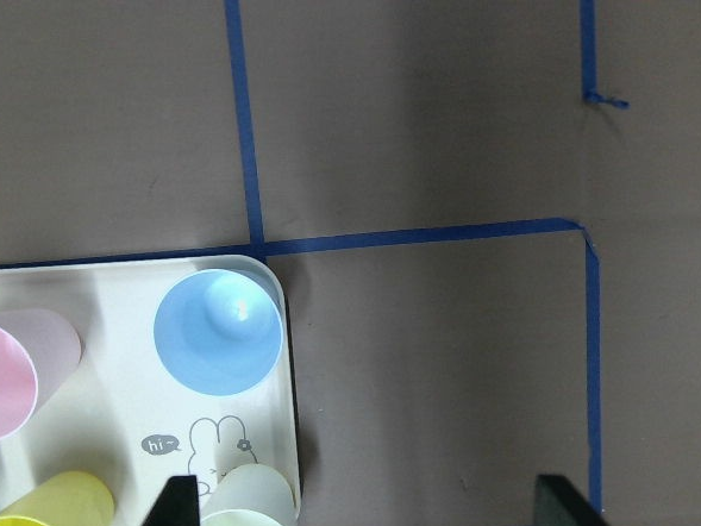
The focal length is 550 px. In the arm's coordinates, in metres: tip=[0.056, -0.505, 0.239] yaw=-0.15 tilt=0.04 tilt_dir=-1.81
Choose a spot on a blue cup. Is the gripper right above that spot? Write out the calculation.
Blue cup: pixel (219, 330)
Where the gripper would land: (347, 318)
Offset right in the picture ~ -0.093 m
Offset up in the picture ~ -0.006 m
Picture right, in the arm's axes = (cos(yaw), sin(yaw)) = (cos(-0.15), sin(-0.15)) = (0.989, -0.149)
Picture up, in the arm's axes = (-sin(yaw), cos(yaw)) = (0.149, 0.989)
Move = offset right * picture right + offset up * picture up = -0.093 * (0.989, -0.149) + (-0.006) * (0.149, 0.989) = (-0.093, 0.008) m
New position = tip + move = (0.056, -0.505) + (-0.093, 0.008) = (-0.037, -0.497) m
Distance to move = sqrt((-0.093)**2 + 0.008**2) = 0.093 m
Lined up (within 0.02 m)? 0.093 >= 0.02, so no
